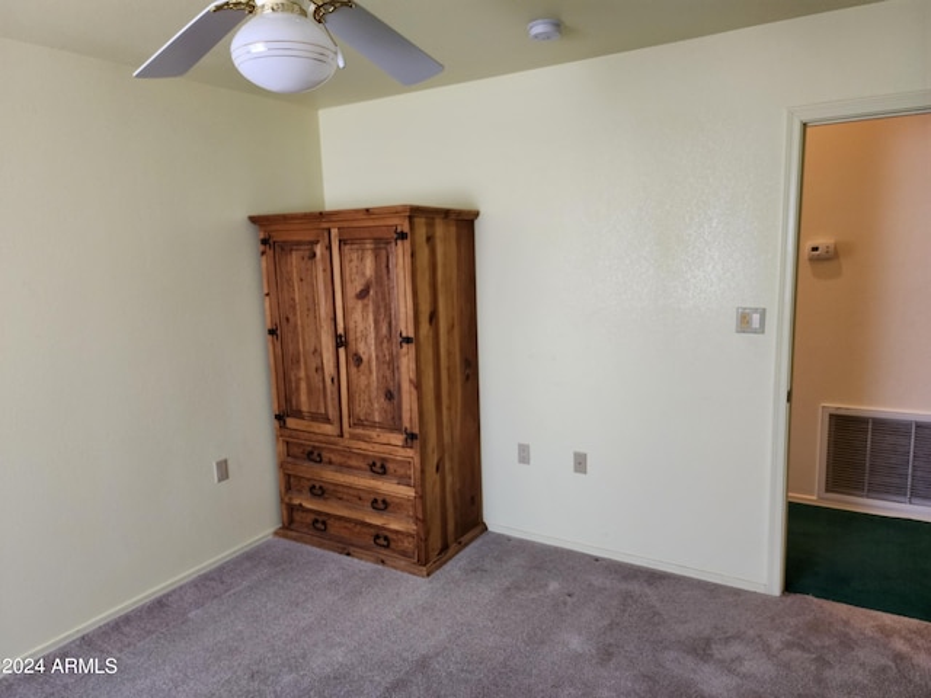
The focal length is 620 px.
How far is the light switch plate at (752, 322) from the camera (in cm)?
254.9
